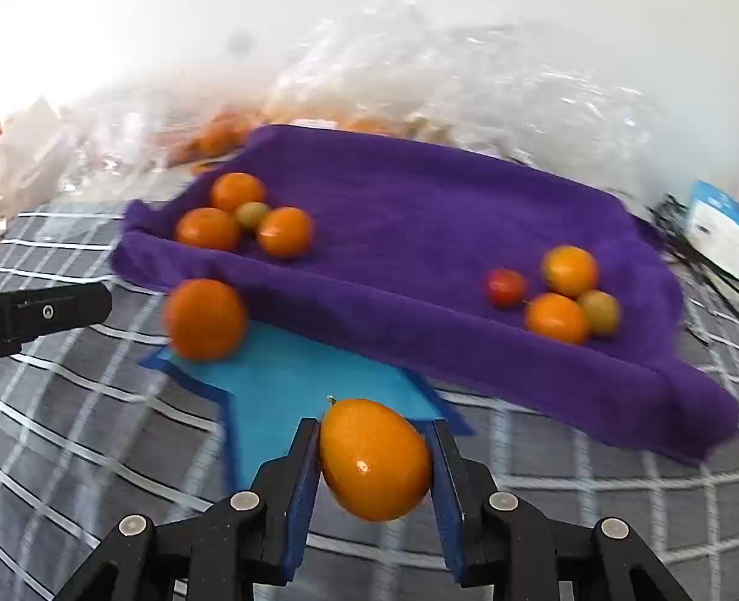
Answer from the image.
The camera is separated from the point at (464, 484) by 3in.
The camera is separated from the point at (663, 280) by 7in.
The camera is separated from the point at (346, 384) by 7in.
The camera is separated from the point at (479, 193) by 12in.
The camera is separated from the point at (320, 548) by 5in.
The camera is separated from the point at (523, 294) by 8in.
